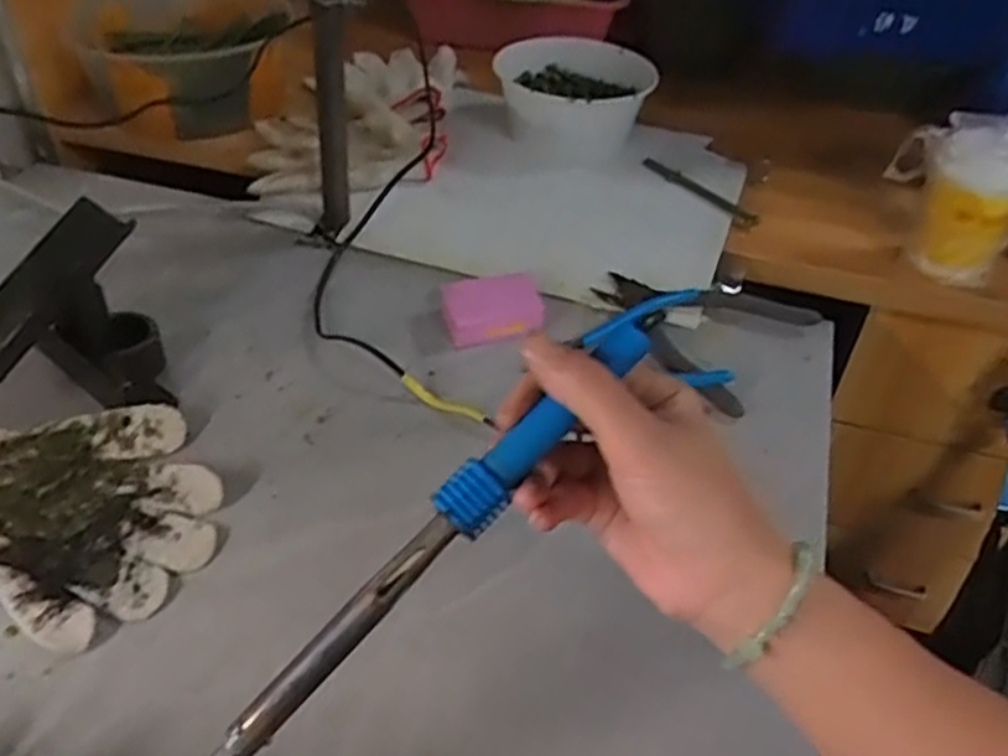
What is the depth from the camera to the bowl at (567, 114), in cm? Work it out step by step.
Edge pixels: (493, 72), (658, 72)
True size across the view ≈ 18.9 cm
Size in the image = 658 − 493 = 165 px
Focal length ≈ 820 px
Depth = focal length × true size ÷ size in the image = 820 × 18.9 ÷ 165 = 93.9 cm
